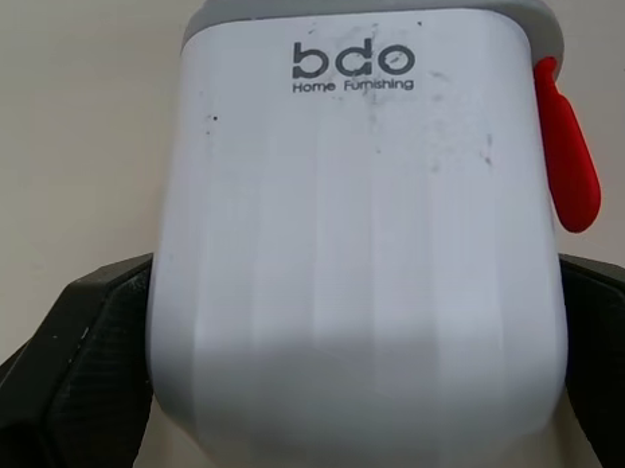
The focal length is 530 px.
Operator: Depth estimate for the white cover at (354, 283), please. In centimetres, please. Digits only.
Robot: 6.7
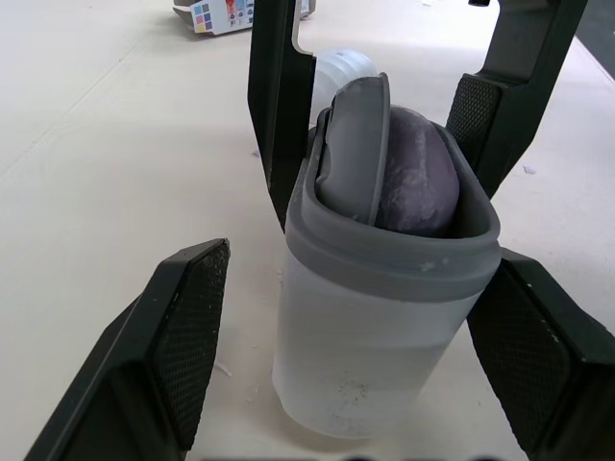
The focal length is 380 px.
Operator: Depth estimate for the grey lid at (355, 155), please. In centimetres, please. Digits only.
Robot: 7.0
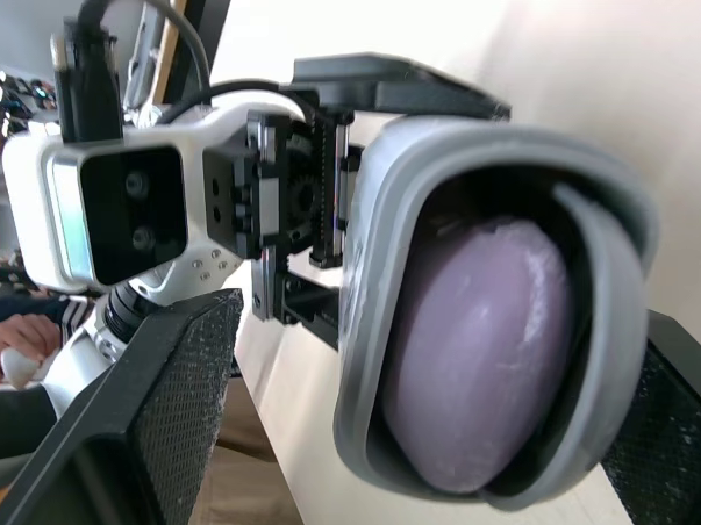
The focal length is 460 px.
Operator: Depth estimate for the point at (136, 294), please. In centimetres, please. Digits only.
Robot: 28.0
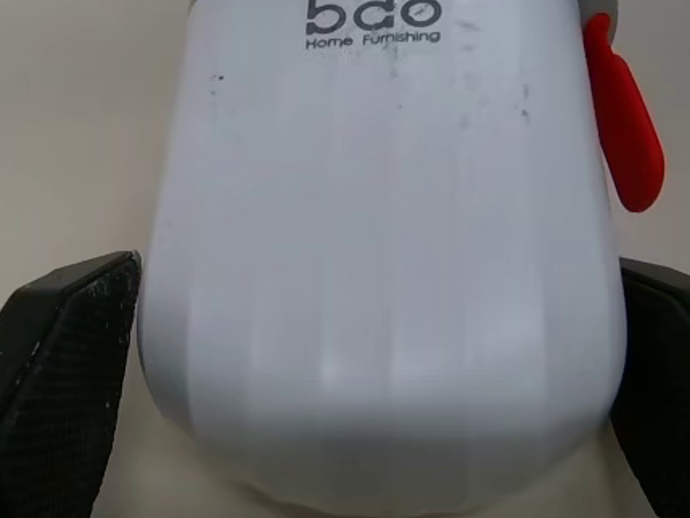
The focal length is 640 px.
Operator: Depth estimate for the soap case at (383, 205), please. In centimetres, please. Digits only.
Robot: 7.5
